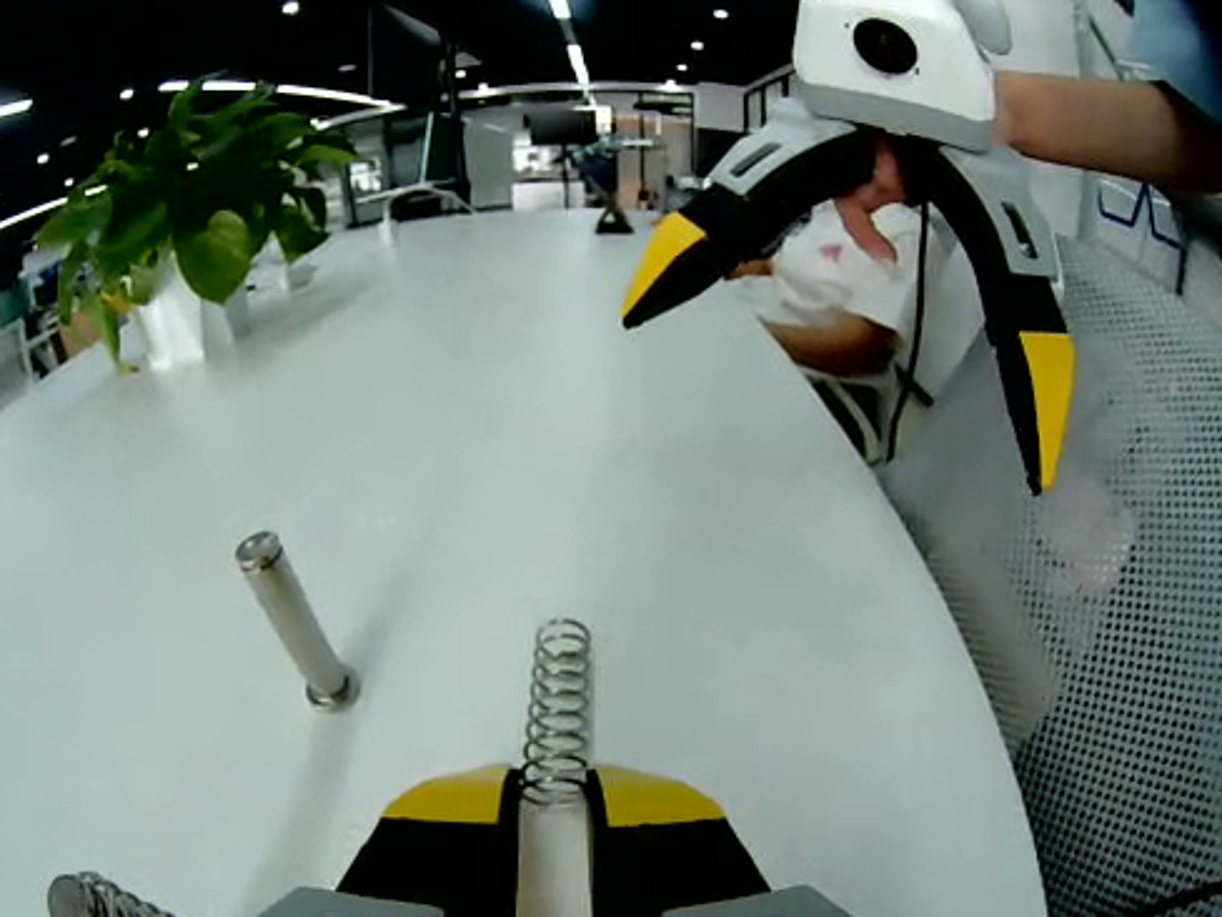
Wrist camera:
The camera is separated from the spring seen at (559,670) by 0.15m.
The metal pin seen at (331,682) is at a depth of 0.14m.
